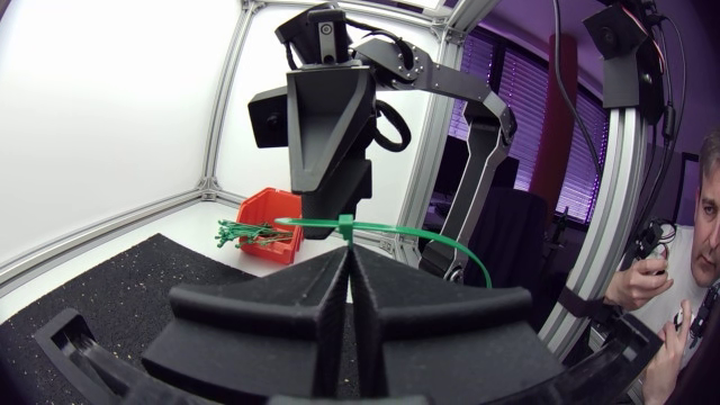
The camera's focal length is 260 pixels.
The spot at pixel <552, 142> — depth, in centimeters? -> Estimated at 178.3cm.
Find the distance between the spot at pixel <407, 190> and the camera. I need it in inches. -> Depth: 31.7in.
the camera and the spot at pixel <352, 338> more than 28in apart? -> No.
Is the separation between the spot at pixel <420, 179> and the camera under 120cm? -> Yes.
